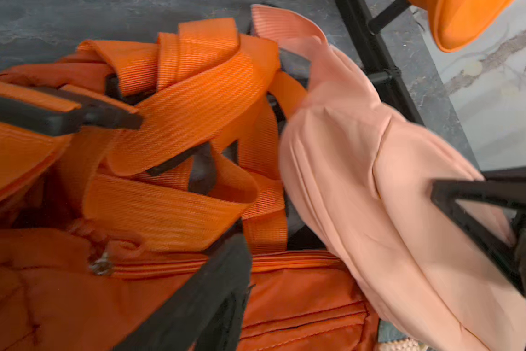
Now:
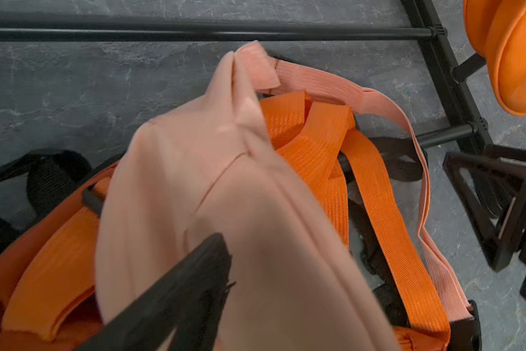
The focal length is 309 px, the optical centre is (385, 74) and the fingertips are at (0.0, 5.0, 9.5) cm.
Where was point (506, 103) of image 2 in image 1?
[441, 38]
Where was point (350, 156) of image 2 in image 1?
[280, 98]
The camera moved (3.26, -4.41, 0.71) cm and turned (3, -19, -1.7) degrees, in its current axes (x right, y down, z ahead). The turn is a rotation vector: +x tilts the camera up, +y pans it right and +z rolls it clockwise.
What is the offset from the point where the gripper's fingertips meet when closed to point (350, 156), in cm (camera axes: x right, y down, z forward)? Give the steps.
Same point in image 1: (280, 98)
Lens distortion: small, but non-square pixels can throw off triangulation
Depth ≈ 30.9 cm
Right of the camera ≈ -3.4 cm
Down from the camera ≈ 7.7 cm
Offset = (right, down, depth) - fingertips = (-3.4, 7.7, 30.9) - (0.0, 5.0, 9.5) = (-3.4, 2.7, 21.4) cm
Between the fingers? no
